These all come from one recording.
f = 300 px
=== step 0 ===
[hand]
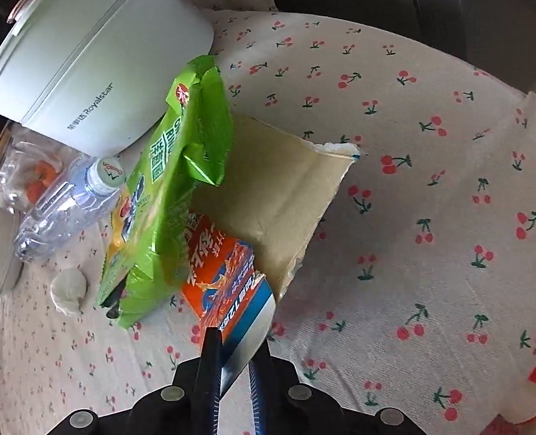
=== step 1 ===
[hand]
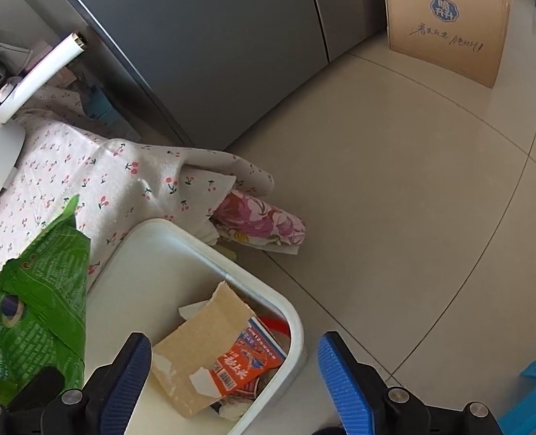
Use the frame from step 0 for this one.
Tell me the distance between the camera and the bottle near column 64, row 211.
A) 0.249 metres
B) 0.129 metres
A) 0.249 metres
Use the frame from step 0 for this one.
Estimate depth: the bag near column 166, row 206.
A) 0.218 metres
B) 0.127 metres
B) 0.127 metres
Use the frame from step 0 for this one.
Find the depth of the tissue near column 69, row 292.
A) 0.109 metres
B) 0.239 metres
B) 0.239 metres
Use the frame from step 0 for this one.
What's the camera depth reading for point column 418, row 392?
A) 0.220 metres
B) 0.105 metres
B) 0.105 metres
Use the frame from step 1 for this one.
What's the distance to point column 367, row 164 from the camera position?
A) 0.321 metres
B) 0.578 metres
B) 0.578 metres
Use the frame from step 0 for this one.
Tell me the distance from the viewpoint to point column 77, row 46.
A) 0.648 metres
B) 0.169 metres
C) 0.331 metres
B) 0.169 metres
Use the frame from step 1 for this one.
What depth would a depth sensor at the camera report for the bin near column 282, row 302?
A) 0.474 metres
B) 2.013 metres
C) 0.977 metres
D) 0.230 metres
D) 0.230 metres
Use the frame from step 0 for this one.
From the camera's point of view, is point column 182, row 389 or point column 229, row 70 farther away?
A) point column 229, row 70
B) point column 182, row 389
A) point column 229, row 70
